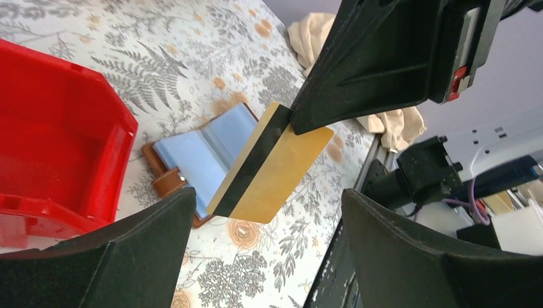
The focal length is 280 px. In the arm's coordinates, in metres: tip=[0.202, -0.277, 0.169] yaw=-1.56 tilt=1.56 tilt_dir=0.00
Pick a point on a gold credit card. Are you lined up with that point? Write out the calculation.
Gold credit card: at (278, 156)
Going straight down, the gripper lands at: (229, 223)
Offset right in the picture: about 0.007 m
Offset up in the picture: about 0.028 m
Picture right, in the arm's axes = (cos(yaw), sin(yaw)) = (cos(-1.56), sin(-1.56)) = (0.011, -1.000)
Picture up, in the arm's axes = (-sin(yaw), cos(yaw)) = (1.000, 0.011)
Move = offset right * picture right + offset up * picture up = 0.007 * (0.011, -1.000) + 0.028 * (1.000, 0.011) = (0.028, -0.007) m
Target = tip + move = (0.202, -0.277) + (0.028, -0.007) = (0.230, -0.284) m
Distance to move = sqrt(0.028^2 + (-0.007)^2) = 0.029 m
Lined up (within 0.02 m)? 0.029 >= 0.02, so no
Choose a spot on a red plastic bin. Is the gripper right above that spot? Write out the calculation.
Red plastic bin: at (68, 124)
Going straight down, the gripper lands at: (229, 223)
Offset right in the picture: about -0.127 m
Offset up in the picture: about 0.102 m
Picture right, in the arm's axes = (cos(yaw), sin(yaw)) = (cos(-1.56), sin(-1.56)) = (0.011, -1.000)
Picture up, in the arm's axes = (-sin(yaw), cos(yaw)) = (1.000, 0.011)
Move = offset right * picture right + offset up * picture up = -0.127 * (0.011, -1.000) + 0.102 * (1.000, 0.011) = (0.101, 0.128) m
Target = tip + move = (0.202, -0.277) + (0.101, 0.128) = (0.303, -0.149) m
Distance to move = sqrt(0.101^2 + 0.128^2) = 0.163 m
Lined up (within 0.02 m)? 0.163 >= 0.02, so no
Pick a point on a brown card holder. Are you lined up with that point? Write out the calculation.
Brown card holder: at (168, 183)
Going straight down, the gripper lands at: (229, 223)
Offset right in the picture: about -0.027 m
Offset up in the picture: about 0.072 m
Picture right, in the arm's axes = (cos(yaw), sin(yaw)) = (cos(-1.56), sin(-1.56)) = (0.011, -1.000)
Picture up, in the arm's axes = (-sin(yaw), cos(yaw)) = (1.000, 0.011)
Move = offset right * picture right + offset up * picture up = -0.027 * (0.011, -1.000) + 0.072 * (1.000, 0.011) = (0.072, 0.028) m
Target = tip + move = (0.202, -0.277) + (0.072, 0.028) = (0.274, -0.249) m
Distance to move = sqrt(0.072^2 + 0.028^2) = 0.077 m
Lined up (within 0.02 m)? 0.077 >= 0.02, so no
